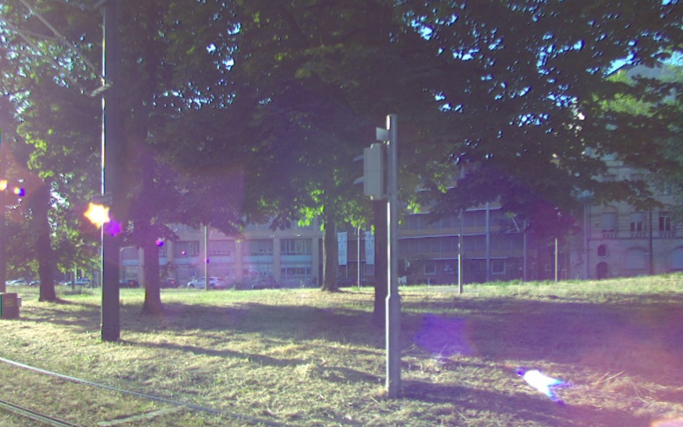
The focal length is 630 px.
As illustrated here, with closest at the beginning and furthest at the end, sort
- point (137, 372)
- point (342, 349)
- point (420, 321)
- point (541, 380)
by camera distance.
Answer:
point (541, 380), point (137, 372), point (342, 349), point (420, 321)

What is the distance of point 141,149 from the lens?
17.6m

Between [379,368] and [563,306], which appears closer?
[379,368]

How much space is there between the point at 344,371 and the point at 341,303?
12286 mm

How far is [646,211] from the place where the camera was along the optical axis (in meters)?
11.0

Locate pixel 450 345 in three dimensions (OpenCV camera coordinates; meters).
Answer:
(1.65, 1.99, 9.91)

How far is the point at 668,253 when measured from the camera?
7573cm

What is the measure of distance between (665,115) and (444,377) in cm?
545

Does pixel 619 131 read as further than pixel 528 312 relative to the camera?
No

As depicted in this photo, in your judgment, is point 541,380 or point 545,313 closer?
point 541,380

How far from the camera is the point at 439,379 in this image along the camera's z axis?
7.73m

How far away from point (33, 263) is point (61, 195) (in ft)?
9.86

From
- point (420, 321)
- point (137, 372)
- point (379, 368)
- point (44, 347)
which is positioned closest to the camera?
point (379, 368)

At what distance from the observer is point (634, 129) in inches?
381

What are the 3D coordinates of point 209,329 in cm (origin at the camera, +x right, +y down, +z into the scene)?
(-291, 248, 1343)

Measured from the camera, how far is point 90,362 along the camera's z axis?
10.4 meters

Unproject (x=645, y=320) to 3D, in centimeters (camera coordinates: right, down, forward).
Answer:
(583, 206, 1298)

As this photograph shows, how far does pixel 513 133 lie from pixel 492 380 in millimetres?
4797

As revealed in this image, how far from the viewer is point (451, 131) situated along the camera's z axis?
9.62 metres

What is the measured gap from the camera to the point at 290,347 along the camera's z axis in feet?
33.1

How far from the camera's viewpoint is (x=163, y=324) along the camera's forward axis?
616 inches

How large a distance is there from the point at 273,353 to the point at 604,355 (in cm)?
466

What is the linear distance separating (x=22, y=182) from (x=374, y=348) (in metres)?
18.1
